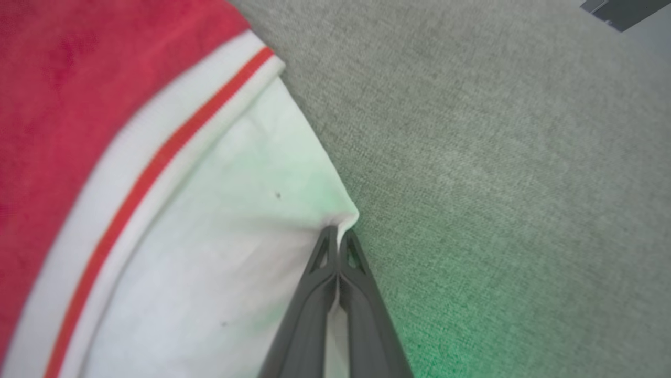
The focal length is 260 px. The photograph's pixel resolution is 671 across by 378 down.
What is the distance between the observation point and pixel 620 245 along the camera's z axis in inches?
4.18

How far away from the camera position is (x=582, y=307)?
0.327 ft

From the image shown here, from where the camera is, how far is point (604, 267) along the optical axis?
0.335ft

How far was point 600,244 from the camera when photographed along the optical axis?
0.101 m

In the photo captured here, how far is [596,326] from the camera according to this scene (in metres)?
0.102

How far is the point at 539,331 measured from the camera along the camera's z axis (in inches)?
3.82

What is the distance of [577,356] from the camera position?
101 mm

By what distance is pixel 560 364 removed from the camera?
10.1 centimetres
